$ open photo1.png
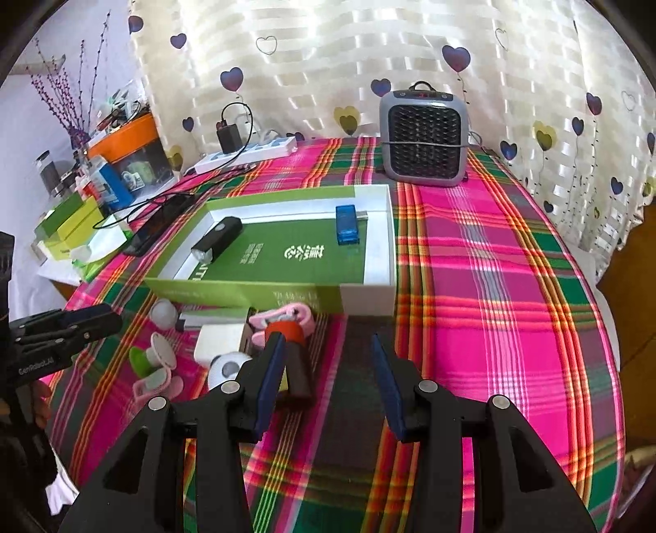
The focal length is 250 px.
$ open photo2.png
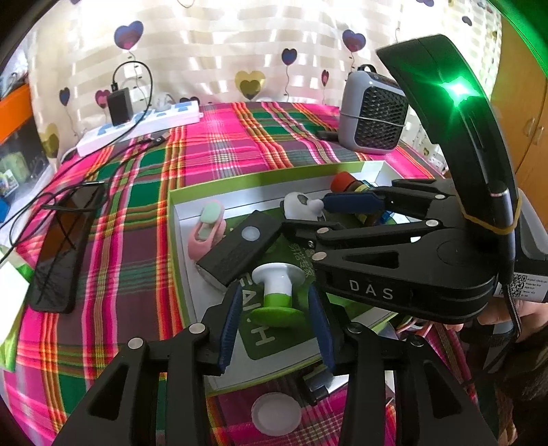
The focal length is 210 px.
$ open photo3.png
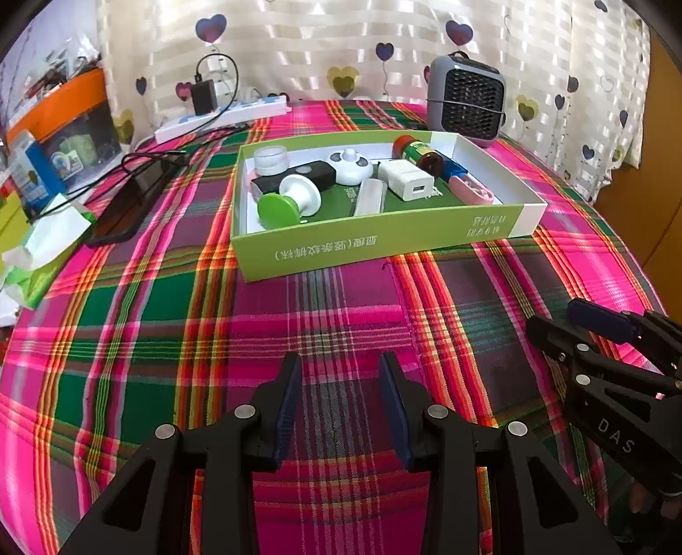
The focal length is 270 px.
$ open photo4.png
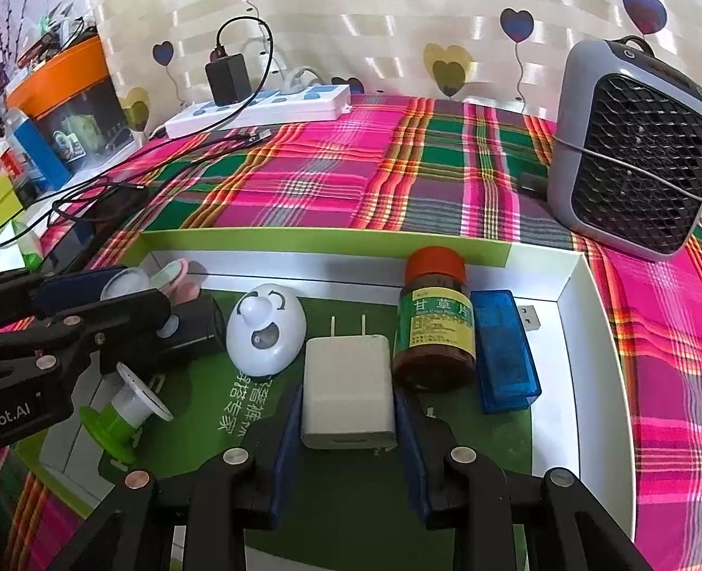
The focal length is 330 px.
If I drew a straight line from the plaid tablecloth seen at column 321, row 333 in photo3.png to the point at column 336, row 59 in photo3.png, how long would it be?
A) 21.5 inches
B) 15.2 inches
A) 21.5 inches

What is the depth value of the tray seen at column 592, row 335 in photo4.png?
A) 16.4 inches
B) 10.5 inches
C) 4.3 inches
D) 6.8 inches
C) 4.3 inches

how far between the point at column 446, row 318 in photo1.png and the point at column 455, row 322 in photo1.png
0.3 inches.

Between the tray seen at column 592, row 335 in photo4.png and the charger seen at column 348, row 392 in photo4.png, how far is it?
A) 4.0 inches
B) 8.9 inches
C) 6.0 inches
A) 4.0 inches

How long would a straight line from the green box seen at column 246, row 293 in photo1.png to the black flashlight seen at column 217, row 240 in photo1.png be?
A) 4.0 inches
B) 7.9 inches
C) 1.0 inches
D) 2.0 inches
A) 4.0 inches

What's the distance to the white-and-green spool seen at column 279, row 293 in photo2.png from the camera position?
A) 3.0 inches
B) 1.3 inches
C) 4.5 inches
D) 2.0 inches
C) 4.5 inches

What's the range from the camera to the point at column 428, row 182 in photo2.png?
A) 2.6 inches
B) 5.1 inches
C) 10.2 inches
B) 5.1 inches

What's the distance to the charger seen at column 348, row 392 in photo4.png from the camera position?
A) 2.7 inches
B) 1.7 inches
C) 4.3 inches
C) 4.3 inches

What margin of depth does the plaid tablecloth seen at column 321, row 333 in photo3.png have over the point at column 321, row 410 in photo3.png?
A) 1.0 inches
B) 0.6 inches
A) 1.0 inches

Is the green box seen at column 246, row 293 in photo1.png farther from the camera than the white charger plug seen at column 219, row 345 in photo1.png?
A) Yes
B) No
A) Yes

